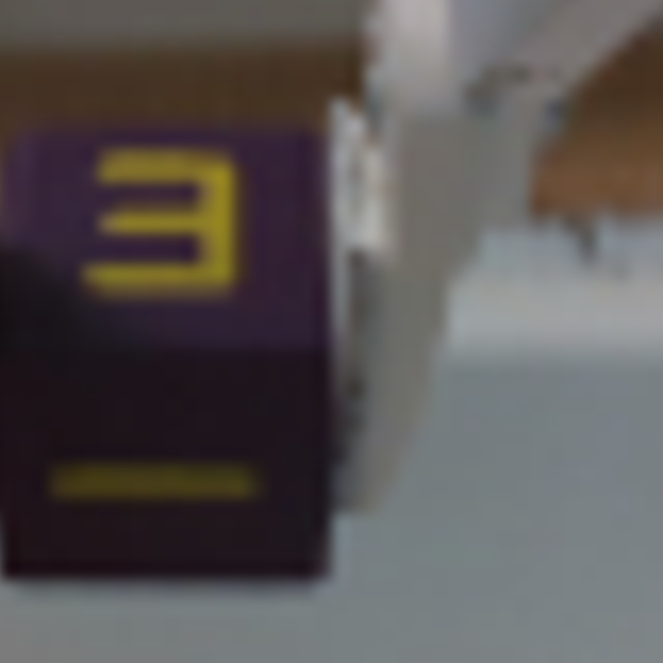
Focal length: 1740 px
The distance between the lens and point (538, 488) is 32.5 cm.
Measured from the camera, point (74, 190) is 18.0 cm away.
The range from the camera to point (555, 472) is 32.5 cm.
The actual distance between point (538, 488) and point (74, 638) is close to 9.2 cm.
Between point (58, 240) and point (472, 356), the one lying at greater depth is point (472, 356).
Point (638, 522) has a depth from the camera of 32.4 cm.
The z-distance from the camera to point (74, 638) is 33.0 cm.
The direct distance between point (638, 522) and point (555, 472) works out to 1.7 cm.
